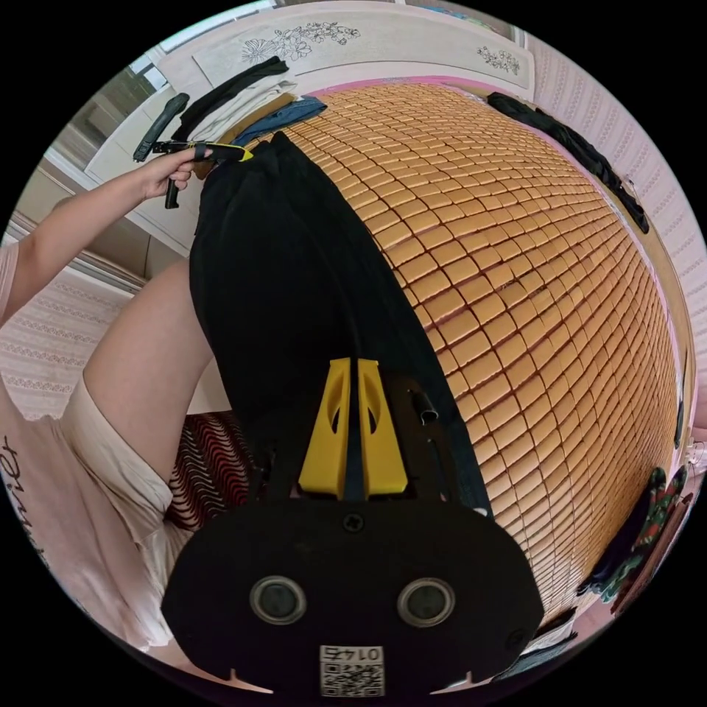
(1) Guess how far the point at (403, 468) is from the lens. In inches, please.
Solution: 2.5 in
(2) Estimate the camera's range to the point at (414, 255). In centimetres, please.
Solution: 23.1 cm
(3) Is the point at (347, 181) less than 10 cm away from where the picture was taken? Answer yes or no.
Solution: No
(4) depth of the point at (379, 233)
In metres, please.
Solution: 0.238 m
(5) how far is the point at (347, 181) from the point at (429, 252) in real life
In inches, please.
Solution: 7.6 in
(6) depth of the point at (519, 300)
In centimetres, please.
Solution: 21.1 cm
